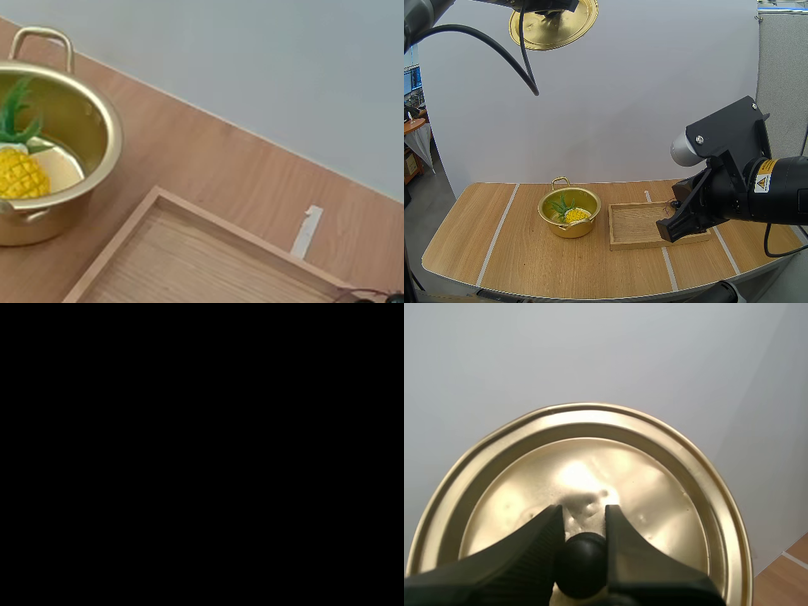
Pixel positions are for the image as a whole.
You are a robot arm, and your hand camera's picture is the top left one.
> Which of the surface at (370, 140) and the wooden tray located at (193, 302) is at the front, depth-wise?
The wooden tray located at (193, 302)
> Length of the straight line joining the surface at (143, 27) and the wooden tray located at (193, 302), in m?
0.286 metres
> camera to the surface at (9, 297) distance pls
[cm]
41.7 centimetres
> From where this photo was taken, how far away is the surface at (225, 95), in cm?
60.5 centimetres
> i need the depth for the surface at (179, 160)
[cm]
56.4 centimetres
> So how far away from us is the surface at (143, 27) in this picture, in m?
0.598 metres
